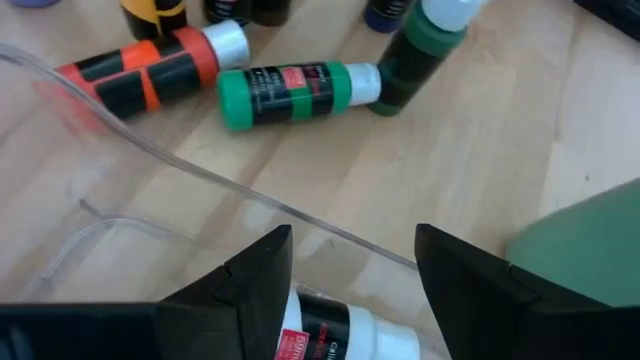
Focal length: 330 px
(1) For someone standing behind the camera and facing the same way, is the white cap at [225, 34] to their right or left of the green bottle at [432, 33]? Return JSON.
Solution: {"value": "left"}
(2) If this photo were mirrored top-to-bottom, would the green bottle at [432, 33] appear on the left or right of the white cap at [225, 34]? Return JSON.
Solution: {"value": "right"}
